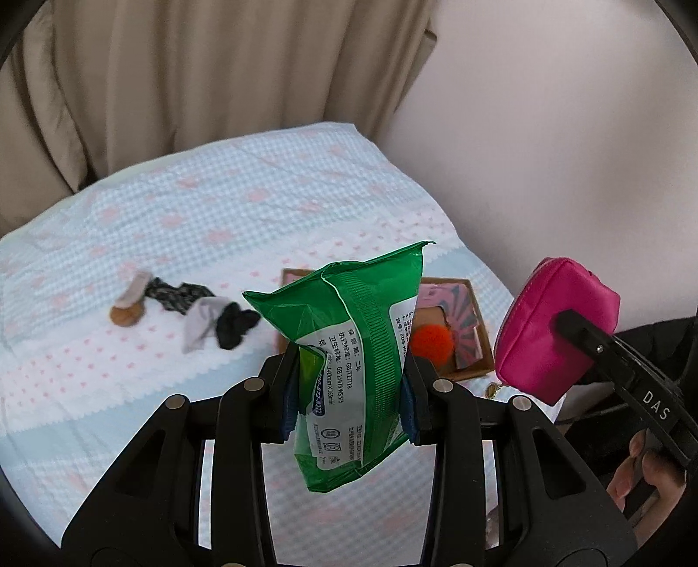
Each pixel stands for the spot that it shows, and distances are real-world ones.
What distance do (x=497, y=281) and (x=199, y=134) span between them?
3.205ft

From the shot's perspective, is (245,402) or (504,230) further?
(504,230)

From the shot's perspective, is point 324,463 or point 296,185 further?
point 296,185

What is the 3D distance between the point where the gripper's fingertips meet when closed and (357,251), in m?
0.455

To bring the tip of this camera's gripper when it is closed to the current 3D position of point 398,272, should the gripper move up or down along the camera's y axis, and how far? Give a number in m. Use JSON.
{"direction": "up", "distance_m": 0.034}

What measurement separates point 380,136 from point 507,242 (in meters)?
0.642

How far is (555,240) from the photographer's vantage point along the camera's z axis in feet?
1.893

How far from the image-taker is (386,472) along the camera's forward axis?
343 millimetres

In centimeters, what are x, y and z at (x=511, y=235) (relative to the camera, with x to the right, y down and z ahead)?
(48.8, -10.4, 69.8)

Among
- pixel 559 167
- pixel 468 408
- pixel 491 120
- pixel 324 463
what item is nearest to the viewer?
pixel 468 408

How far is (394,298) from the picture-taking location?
9.2 cm

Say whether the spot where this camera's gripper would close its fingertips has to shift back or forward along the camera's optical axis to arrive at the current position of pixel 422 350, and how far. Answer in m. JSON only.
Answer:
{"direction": "forward", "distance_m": 0.284}

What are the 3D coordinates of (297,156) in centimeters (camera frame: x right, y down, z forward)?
(-13.6, -30.3, 66.6)

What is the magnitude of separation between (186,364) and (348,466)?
0.387 m

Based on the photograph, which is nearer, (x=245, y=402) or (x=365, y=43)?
(x=245, y=402)

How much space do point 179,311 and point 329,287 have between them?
41.3 centimetres

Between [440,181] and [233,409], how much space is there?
0.939m

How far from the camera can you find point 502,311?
0.605 m

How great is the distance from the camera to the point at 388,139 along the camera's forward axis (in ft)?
3.254

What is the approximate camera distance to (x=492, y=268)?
30.87 inches

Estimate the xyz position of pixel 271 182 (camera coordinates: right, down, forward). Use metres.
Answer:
(-0.186, -0.215, 0.612)

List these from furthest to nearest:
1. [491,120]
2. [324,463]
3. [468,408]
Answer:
[491,120]
[324,463]
[468,408]

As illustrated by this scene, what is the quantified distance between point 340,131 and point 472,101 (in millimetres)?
434

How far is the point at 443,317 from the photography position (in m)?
0.499

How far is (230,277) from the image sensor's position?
1.550 ft

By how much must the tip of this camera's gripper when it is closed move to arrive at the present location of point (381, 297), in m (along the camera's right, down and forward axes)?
(0.012, -0.026, -0.040)

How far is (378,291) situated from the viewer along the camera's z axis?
9.1cm
